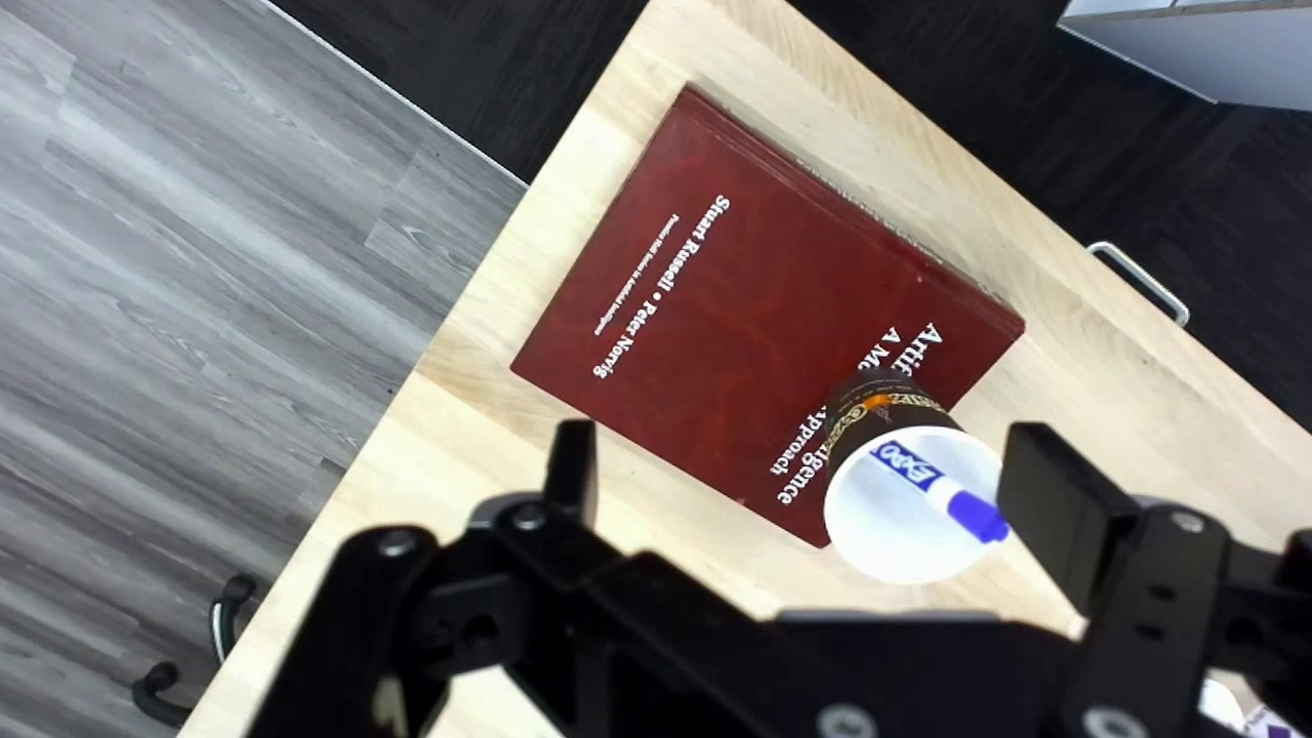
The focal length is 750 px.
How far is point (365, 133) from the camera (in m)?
1.311
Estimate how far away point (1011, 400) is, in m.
0.497
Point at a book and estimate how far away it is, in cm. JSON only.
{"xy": [764, 318], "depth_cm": 44.4}
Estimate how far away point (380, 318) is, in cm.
145.1
